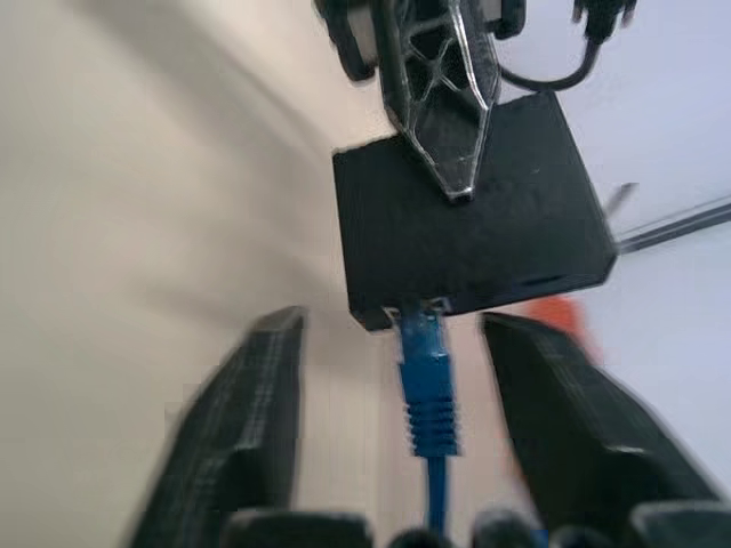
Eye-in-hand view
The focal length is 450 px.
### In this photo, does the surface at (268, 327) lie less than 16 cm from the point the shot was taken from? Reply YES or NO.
YES

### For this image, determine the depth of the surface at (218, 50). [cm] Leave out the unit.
29.9

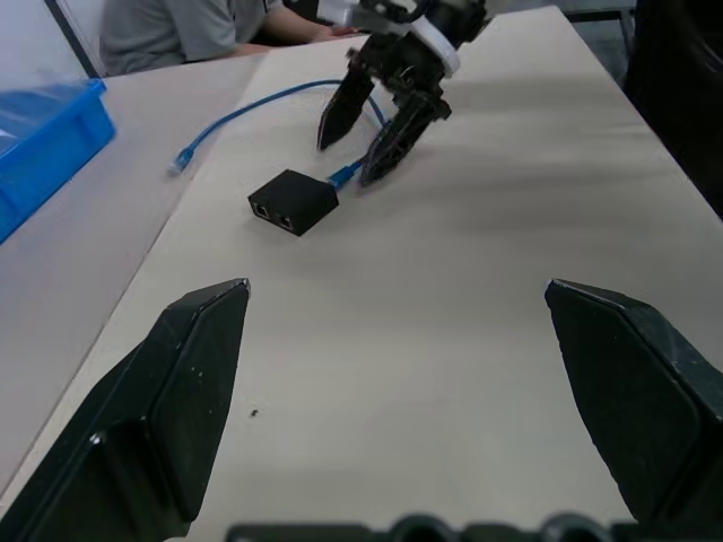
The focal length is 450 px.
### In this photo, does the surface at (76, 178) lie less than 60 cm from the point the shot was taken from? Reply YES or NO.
YES

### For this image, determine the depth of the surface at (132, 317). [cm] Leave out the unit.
30.1

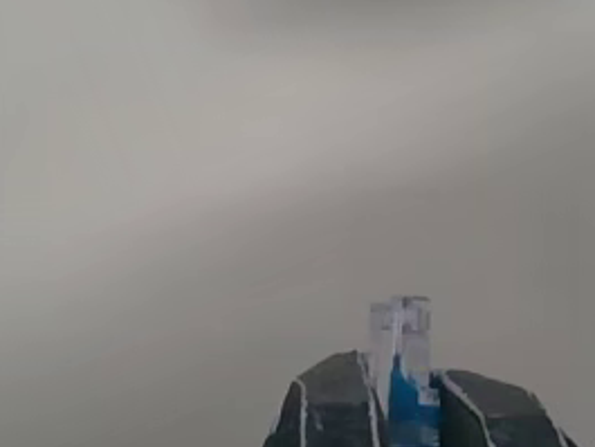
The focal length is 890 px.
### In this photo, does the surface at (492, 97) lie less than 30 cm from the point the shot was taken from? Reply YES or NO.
YES

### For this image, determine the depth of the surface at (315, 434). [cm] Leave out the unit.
7.3

